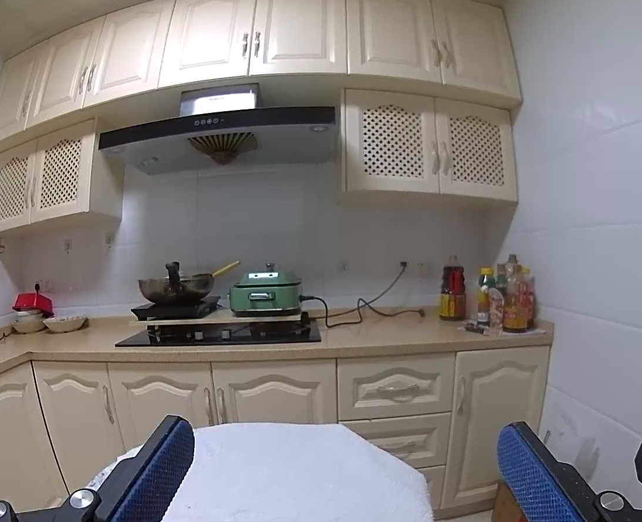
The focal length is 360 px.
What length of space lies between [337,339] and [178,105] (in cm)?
123.1

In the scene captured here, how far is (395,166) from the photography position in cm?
142.6

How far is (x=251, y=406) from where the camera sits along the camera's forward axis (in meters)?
1.179

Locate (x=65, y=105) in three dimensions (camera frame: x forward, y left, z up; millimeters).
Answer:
(1262, 1170, 765)

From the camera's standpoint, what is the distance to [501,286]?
4.266ft

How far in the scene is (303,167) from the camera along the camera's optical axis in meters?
1.733

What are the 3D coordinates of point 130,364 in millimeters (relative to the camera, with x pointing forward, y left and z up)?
(1152, 695, -349)

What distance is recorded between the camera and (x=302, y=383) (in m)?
1.185

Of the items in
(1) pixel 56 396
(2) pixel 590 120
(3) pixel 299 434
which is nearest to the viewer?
(3) pixel 299 434

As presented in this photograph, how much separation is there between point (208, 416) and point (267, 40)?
1.463m

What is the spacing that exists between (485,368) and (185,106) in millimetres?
1549

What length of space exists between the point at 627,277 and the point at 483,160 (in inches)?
33.25

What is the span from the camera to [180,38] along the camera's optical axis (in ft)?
4.181

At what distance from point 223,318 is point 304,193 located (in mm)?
749

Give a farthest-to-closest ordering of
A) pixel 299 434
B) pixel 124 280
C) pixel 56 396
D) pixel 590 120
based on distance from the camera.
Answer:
pixel 124 280 → pixel 56 396 → pixel 590 120 → pixel 299 434

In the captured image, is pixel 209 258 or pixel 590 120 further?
pixel 209 258

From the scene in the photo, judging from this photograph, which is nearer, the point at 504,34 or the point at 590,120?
the point at 590,120

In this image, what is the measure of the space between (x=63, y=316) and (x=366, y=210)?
1755mm

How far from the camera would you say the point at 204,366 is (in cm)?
116.7

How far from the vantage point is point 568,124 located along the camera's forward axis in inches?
38.98

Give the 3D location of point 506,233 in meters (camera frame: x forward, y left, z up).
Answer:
(1.467, -0.810, 0.145)

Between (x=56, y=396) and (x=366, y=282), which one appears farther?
(x=366, y=282)

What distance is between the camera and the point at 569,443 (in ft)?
2.935
